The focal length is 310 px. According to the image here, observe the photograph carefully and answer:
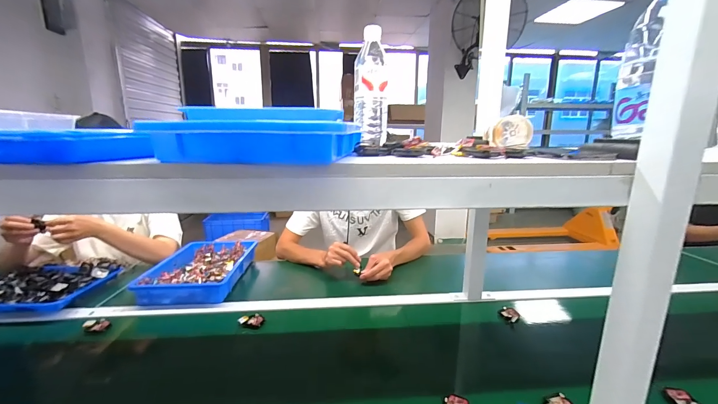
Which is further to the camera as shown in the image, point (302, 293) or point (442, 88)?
point (442, 88)

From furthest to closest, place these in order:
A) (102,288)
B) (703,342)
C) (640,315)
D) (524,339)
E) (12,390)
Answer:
(12,390)
(703,342)
(102,288)
(524,339)
(640,315)

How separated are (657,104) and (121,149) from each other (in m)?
0.59

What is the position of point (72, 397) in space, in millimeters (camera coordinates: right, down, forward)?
(-1372, 935, 1488)

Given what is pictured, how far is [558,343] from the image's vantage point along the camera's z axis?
0.73 metres

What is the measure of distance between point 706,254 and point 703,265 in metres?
0.44

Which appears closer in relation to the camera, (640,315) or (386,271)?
(640,315)

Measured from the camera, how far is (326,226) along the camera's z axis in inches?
46.15

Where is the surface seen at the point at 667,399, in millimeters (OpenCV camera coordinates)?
(524, 334, 528)

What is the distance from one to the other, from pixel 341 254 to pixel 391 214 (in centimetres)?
30.0

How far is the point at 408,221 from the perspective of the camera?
1164 millimetres

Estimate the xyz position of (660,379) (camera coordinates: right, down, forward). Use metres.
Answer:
(1.098, 0.648, 1.135)

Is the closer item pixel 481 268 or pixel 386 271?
pixel 481 268

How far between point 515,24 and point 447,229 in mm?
1627

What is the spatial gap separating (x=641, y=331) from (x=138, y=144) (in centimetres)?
62.2

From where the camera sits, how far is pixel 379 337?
1.08 metres

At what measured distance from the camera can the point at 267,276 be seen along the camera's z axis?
3.712ft

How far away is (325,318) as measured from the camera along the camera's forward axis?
2.686 ft

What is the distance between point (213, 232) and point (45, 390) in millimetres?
1433

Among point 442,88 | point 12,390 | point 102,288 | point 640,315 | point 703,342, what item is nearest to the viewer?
point 640,315

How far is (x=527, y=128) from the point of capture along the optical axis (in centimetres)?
58.3

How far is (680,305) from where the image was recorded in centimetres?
109.0

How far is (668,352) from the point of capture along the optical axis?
113.5 centimetres
